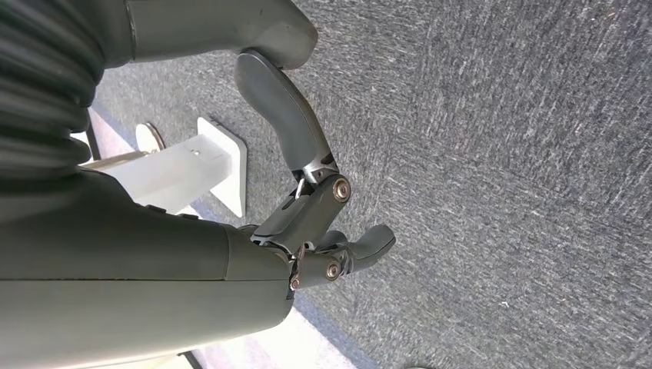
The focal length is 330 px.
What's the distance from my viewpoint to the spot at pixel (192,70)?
approximately 4.5 ft

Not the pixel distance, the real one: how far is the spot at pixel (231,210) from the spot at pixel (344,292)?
approximately 2.3 ft

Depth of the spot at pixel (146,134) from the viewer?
approximately 6.5 ft

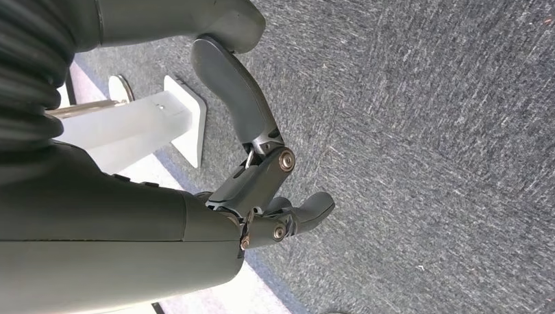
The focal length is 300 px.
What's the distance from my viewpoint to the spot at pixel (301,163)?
approximately 3.1 ft

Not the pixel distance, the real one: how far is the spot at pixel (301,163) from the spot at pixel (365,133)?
approximately 0.8 ft

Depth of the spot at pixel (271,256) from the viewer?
approximately 4.1 ft

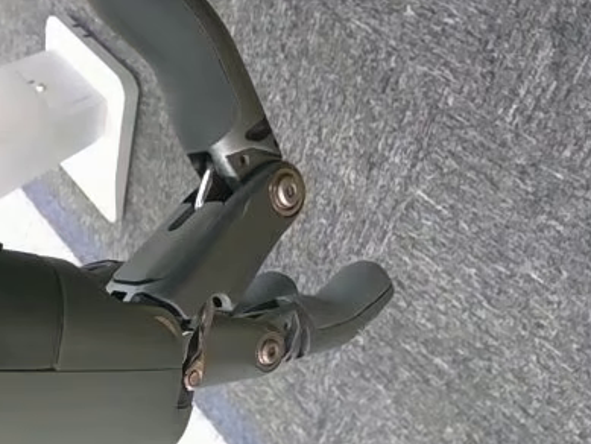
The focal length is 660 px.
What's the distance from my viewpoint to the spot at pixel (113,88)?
approximately 4.1 ft

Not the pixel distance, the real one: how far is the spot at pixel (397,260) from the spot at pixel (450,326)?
approximately 0.4 ft

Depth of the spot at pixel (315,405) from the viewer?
approximately 3.8 ft

